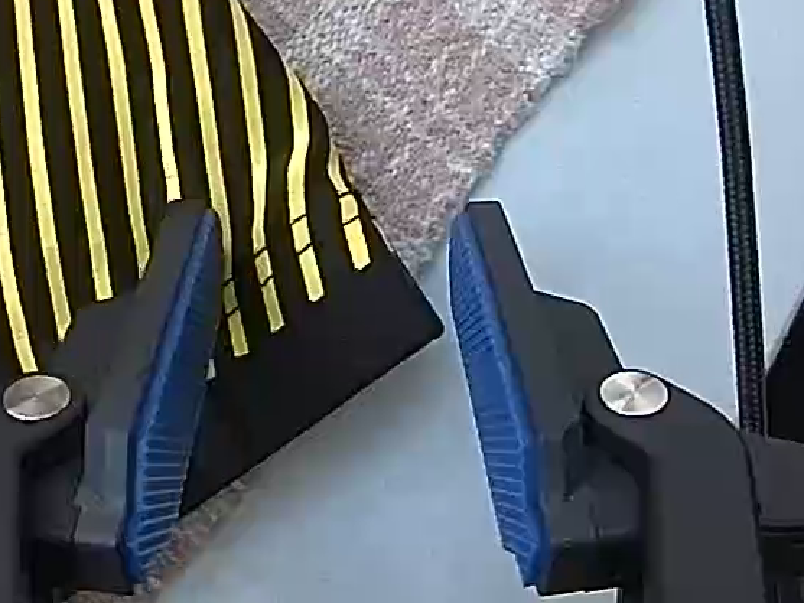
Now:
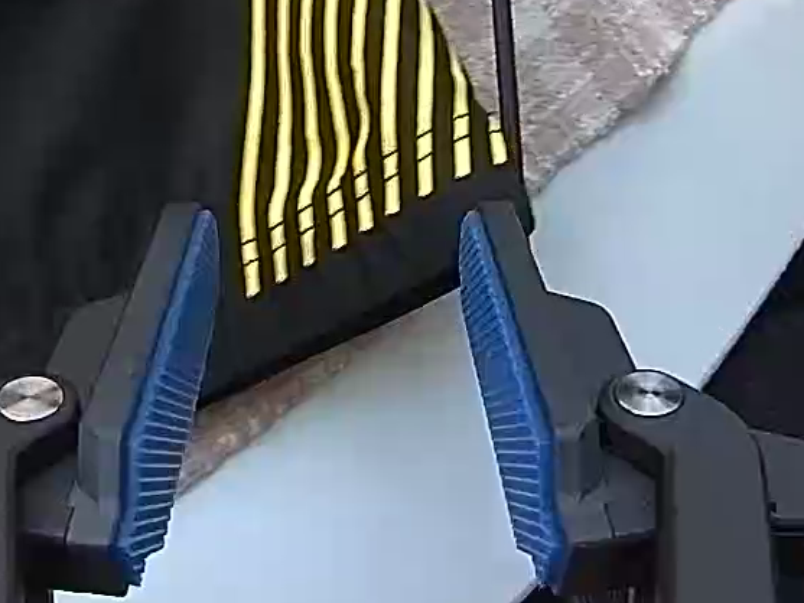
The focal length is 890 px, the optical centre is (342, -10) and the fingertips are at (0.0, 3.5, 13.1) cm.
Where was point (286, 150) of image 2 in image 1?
[51, 237]
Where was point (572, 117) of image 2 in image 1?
[511, 61]
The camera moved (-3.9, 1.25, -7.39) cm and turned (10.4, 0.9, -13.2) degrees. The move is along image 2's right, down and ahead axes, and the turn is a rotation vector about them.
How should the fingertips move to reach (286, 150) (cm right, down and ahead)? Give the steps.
Match in image 1: (51, 237)
Lens distortion: large, but it mostly cancels out here
Without the rotation = (51, 237) rotated by (-10.4, -0.9, 13.2) degrees = (-55, 340)
Shift in x = -55 − 286 = -341 px
Pixels from centre = -55 − 342 = -397 px
Depth = (focal length × move right − pixels from centre × move ahead) / shift = (890 × (-3.9) − (-397) × (-7.39)) / (-341) = (-3471 − 2933.83) / (-341) = -6404.83 / (-341) = 18.8 cm
Right of the camera = (x − centre x) × depth / focal length = (286 − 342) × 18.8 / 890 = -1.2 cm
Down from the camera = (y − centre y) × depth / focal length = (150 − (-10)) × 18.8 / 890 = 3.4 cm
From the fingertips = (right, down, depth) − fingertips = (-1.2, 3.4, 18.8) − (0.0, 3.5, 13.1) = (-1.2, -0.1, 5.7) cm
Between the fingers? no
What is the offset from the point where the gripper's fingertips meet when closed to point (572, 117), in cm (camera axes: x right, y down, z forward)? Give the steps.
Match in image 1: (511, 61)
Lens distortion: small
Without the rotation = (511, 61) rotated by (-10.4, -0.9, 13.2) degrees = (462, 263)
Shift in y = 263 − 117 = 146 px
Pixels from centre = 263 − (-10) = 273 px
Depth = (focal length × move down − pixels from centre × move ahead) / shift = (890 × 1.25 − 273 × (-7.39)) / 146 = (1112.5 − (-2017.47)) / 146 = 3129.97 / 146 = 21.4 cm
Right of the camera ≈ 5.7 cm
Down from the camera ≈ 3.1 cm
From the fingertips = (right, down, depth) − fingertips = (5.7, 3.1, 21.4) − (0.0, 3.5, 13.1) = (5.7, -0.4, 8.3) cm
Between the fingers? no
